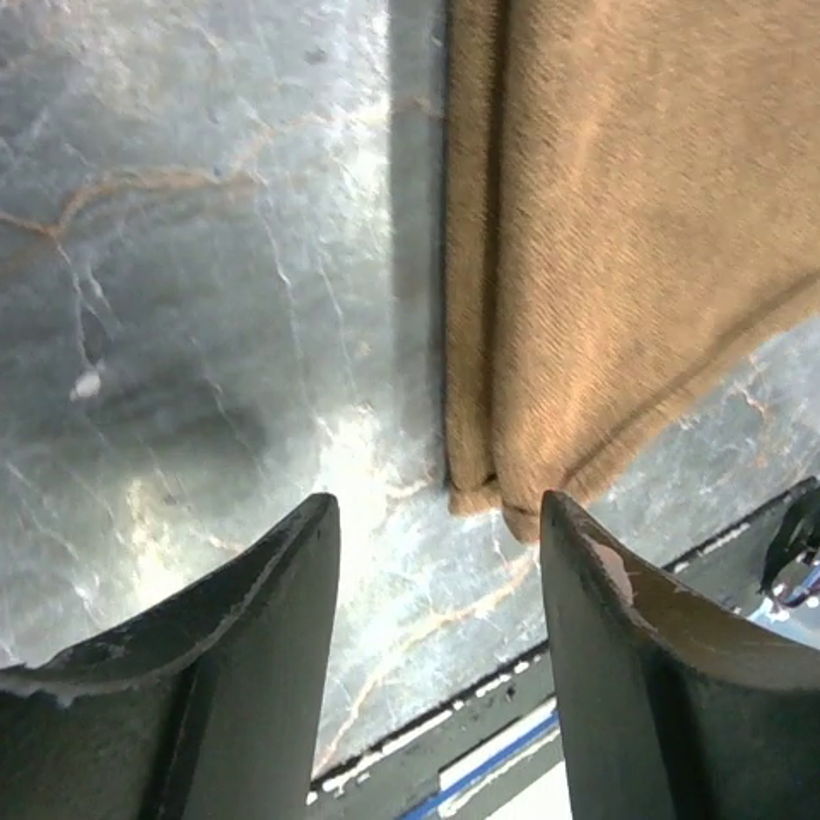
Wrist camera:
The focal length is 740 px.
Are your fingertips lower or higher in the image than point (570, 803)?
Higher.
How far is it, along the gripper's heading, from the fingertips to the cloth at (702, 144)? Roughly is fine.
0.08 m.
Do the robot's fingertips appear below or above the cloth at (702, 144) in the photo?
Below.
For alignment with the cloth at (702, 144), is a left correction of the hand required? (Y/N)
N.
